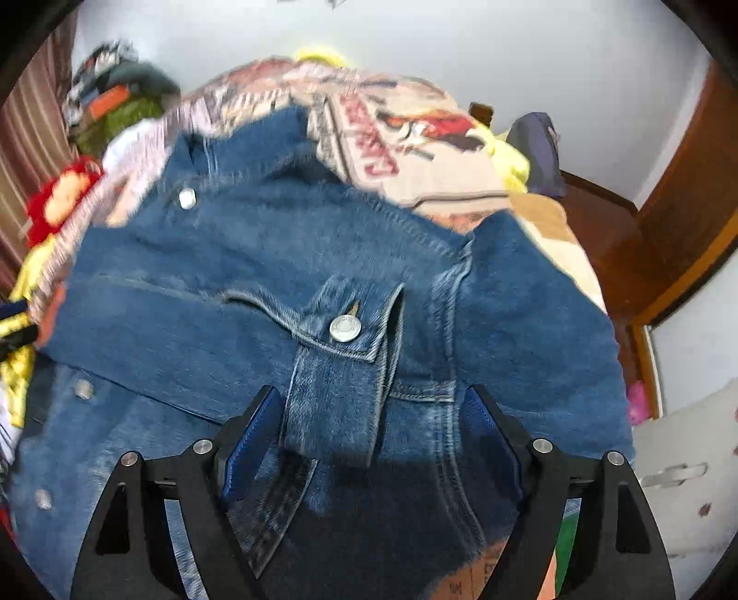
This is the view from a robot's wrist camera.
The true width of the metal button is 1.6 cm.
